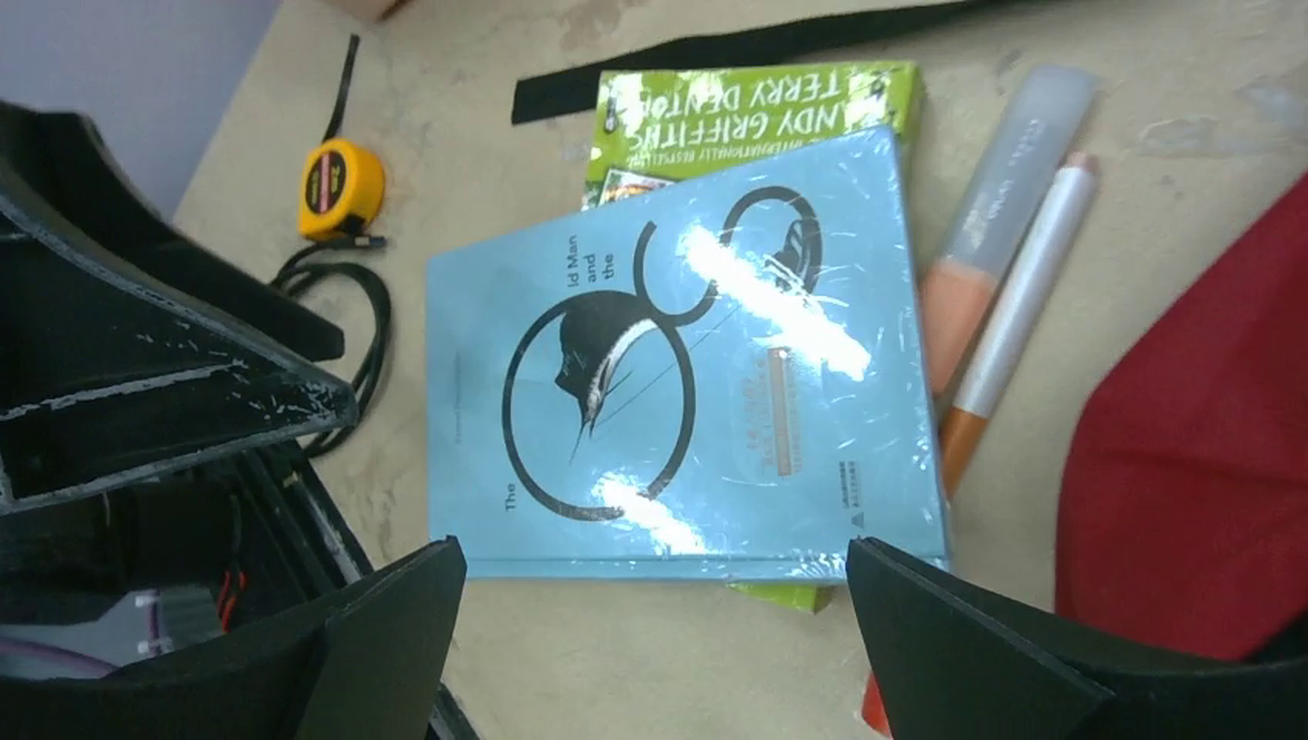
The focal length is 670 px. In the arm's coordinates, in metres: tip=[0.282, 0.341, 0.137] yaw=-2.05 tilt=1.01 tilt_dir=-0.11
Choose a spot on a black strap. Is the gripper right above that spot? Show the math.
Black strap: at (556, 93)
Where the gripper would land: (786, 527)
Gap right in the image ≈ -0.125 m
Gap up in the image ≈ 0.215 m
Image right, in the arm's axes = (cos(yaw), sin(yaw)) = (cos(-2.05), sin(-2.05)) = (-0.461, -0.887)
Image up, in the arm's axes = (-sin(yaw), cos(yaw)) = (0.887, -0.461)
Move = gap right × image right + gap up × image up = -0.125 × (-0.461, -0.887) + 0.215 × (0.887, -0.461) = (0.248, 0.012) m
New position = tip + move = (0.282, 0.341) + (0.248, 0.012) = (0.530, 0.353) m
Distance to move = √(0.248² + 0.012²) = 0.248 m
Lined up (within 0.02 m)? 0.248 ≥ 0.02, so no
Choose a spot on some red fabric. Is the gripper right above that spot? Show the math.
Red fabric: at (1183, 509)
Where the gripper would land: (786, 527)
Gap right in the image ≈ 0.105 m
Gap up in the image ≈ 0.006 m
Image right, in the arm's axes = (cos(yaw), sin(yaw)) = (cos(-2.05), sin(-2.05)) = (-0.461, -0.887)
Image up, in the arm's axes = (-sin(yaw), cos(yaw)) = (0.887, -0.461)
Move = gap right × image right + gap up × image up = 0.105 × (-0.461, -0.887) + 0.006 × (0.887, -0.461) = (-0.043, -0.096) m
New position = tip + move = (0.282, 0.341) + (-0.043, -0.096) = (0.239, 0.245) m
Distance to move = √((-0.043)² + (-0.096)²) = 0.105 m
Lined up (within 0.02 m)? 0.105 ≥ 0.02, so no
